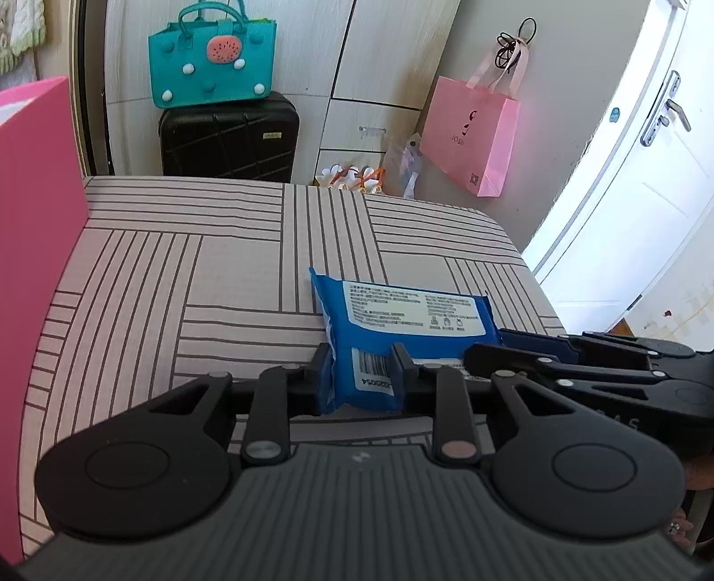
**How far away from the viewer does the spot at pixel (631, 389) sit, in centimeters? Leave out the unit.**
10.1

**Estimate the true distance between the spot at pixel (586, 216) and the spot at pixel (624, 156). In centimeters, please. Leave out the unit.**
18.4

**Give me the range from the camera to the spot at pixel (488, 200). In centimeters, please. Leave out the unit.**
82.1

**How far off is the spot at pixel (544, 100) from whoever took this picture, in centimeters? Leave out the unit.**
60.4

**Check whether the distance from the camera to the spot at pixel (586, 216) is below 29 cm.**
No.

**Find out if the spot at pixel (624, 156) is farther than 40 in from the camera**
No.

